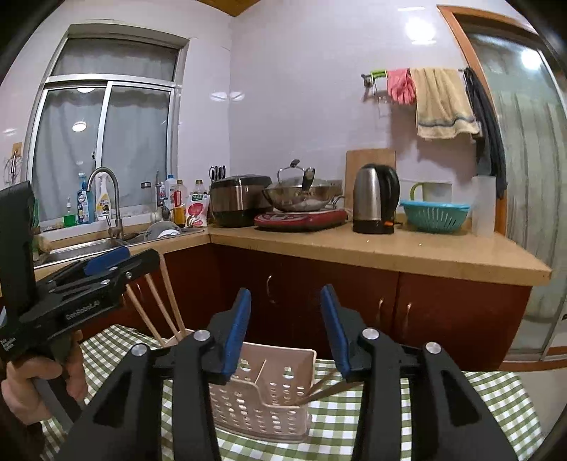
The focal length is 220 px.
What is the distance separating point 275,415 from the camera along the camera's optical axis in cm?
19.0

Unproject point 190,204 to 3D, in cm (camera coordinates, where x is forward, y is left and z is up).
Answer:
(111.5, 52.3, 19.2)

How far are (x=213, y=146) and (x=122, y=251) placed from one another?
150.0cm

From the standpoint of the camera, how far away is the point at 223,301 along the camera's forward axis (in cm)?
91.7

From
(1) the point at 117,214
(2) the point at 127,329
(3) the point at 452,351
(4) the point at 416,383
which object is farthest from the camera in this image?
(1) the point at 117,214

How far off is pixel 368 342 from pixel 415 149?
103.4cm

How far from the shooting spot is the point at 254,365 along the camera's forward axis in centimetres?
24.7

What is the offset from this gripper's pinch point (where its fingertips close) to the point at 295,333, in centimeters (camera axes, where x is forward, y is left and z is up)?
(54.7, -3.3, -27.8)

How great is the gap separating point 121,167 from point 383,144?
157.7 centimetres

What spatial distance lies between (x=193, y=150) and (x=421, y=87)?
142.4 cm

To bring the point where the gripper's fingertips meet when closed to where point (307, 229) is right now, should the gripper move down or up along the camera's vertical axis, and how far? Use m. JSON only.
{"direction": "up", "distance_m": 0.071}

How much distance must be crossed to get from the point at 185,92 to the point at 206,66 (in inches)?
13.38

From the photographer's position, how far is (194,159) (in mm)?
1351

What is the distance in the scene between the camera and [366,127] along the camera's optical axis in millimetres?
932

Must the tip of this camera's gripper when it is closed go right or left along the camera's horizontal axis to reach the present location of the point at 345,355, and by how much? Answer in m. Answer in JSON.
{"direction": "right", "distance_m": 0.021}

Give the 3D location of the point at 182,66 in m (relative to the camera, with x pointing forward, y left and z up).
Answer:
(1.125, 0.783, 1.313)

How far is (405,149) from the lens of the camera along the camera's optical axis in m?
0.841

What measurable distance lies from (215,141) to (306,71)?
0.837 metres

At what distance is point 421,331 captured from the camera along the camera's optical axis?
16.72 inches

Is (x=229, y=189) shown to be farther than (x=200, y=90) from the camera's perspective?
No

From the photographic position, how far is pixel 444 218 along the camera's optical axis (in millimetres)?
579

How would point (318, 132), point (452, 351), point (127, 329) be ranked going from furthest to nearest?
point (318, 132) > point (127, 329) > point (452, 351)

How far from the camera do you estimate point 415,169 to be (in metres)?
0.832

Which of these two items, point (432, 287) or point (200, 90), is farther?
point (200, 90)

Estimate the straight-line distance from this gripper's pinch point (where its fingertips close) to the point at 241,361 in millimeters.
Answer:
183

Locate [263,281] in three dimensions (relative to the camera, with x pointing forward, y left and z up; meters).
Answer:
(0.723, 0.074, -0.141)
